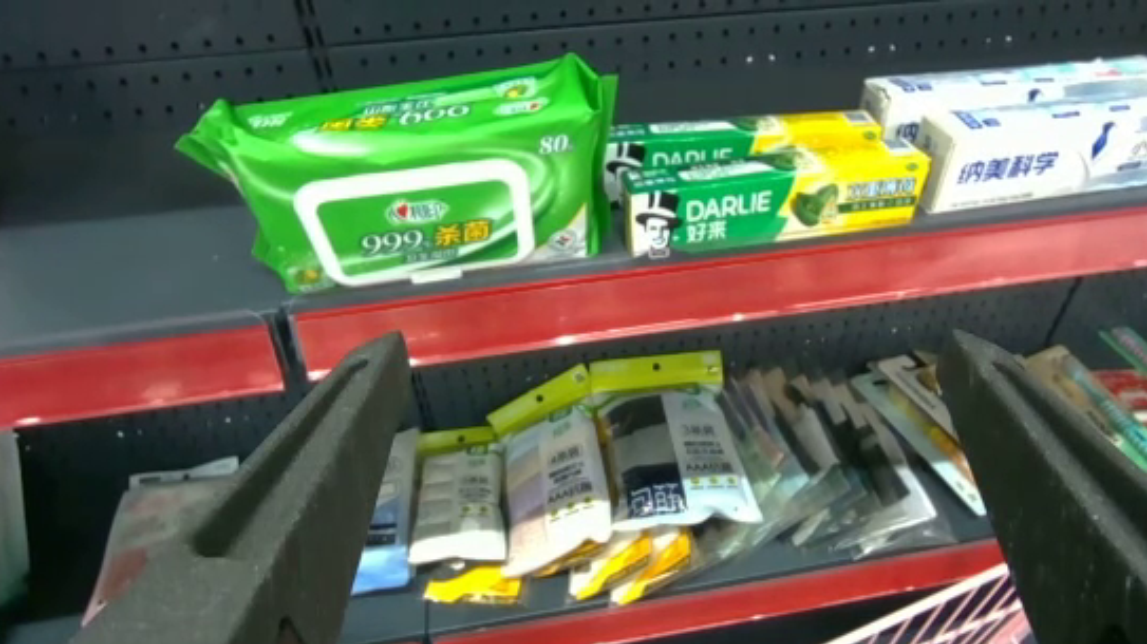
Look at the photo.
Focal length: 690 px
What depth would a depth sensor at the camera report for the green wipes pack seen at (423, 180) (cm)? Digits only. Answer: 35.0
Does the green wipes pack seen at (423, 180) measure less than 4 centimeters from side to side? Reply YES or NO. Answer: NO
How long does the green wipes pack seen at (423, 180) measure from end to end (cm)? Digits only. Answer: 18.4
